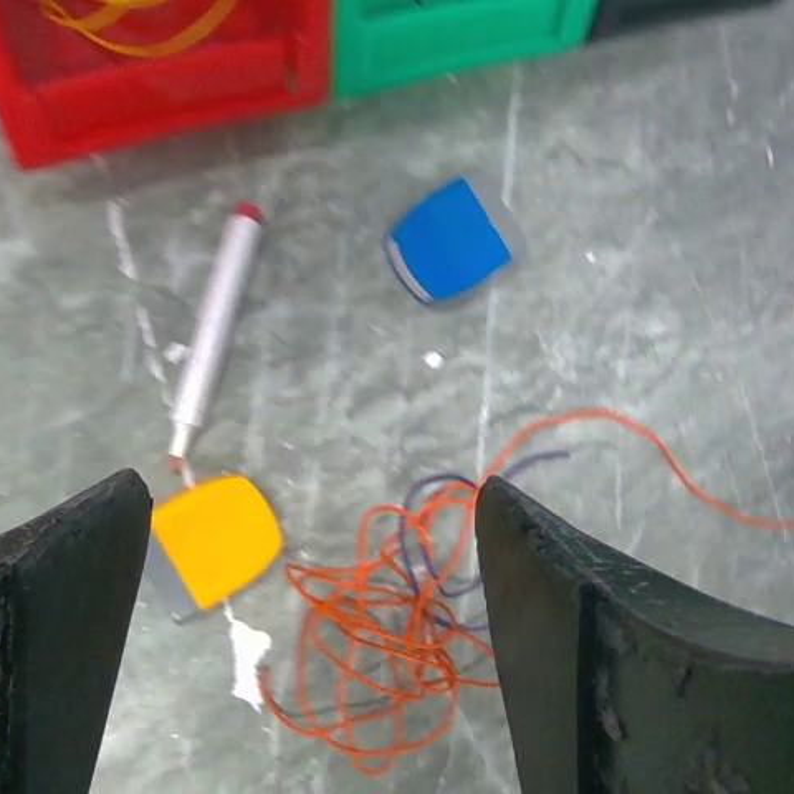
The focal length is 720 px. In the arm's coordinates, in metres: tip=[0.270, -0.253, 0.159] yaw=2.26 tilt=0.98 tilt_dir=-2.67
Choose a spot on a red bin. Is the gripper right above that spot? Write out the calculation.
Red bin: pixel (85, 100)
Where the gripper would land: (210, 464)
Offset right in the picture ≈ -0.050 m
Offset up in the picture ≈ 0.124 m
Picture right, in the arm's axes = (cos(yaw), sin(yaw)) = (cos(2.26), sin(2.26)) = (-0.636, 0.772)
Picture up, in the arm's axes = (-sin(yaw), cos(yaw)) = (-0.772, -0.636)
Move = offset right * picture right + offset up * picture up = -0.050 * (-0.636, 0.772) + 0.124 * (-0.772, -0.636) = (-0.064, -0.117) m
Goal = tip + move = (0.270, -0.253) + (-0.064, -0.117) = (0.206, -0.370) m
Distance to move = sqrt((-0.064)^2 + (-0.117)^2) = 0.133 m
Lined up (within 0.02 m)? 0.133 >= 0.02, so no
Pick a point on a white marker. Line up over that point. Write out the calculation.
White marker: pixel (202, 373)
Where the gripper would land: (210, 464)
Offset right in the picture ≈ -0.005 m
Offset up in the picture ≈ 0.036 m
Picture right, in the arm's axes = (cos(yaw), sin(yaw)) = (cos(2.26), sin(2.26)) = (-0.636, 0.772)
Picture up, in the arm's axes = (-sin(yaw), cos(yaw)) = (-0.772, -0.636)
Move = offset right * picture right + offset up * picture up = -0.005 * (-0.636, 0.772) + 0.036 * (-0.772, -0.636) = (-0.025, -0.027) m
Goal = tip + move = (0.270, -0.253) + (-0.025, -0.027) = (0.245, -0.280) m
Distance to move = sqrt((-0.025)^2 + (-0.027)^2) = 0.037 m
Lined up already (within 0.02 m)? 0.037 >= 0.02, so no
